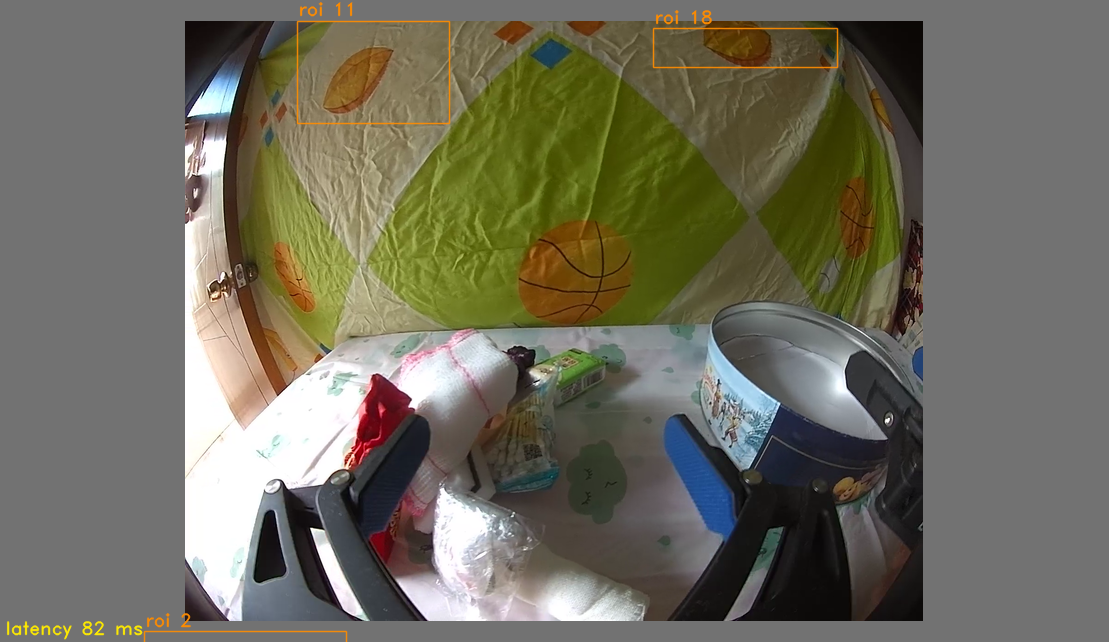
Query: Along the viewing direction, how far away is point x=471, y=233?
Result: about 32.4 cm
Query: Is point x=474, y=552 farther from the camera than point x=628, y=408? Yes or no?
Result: no
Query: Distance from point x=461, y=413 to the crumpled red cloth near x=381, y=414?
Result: about 4.4 cm
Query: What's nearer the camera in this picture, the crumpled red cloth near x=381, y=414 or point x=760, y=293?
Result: the crumpled red cloth near x=381, y=414
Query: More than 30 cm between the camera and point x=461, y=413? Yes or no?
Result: no
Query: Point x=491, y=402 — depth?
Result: about 15.9 cm
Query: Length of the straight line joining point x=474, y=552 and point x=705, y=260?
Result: about 39.5 cm
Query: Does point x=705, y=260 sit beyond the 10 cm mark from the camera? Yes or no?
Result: yes
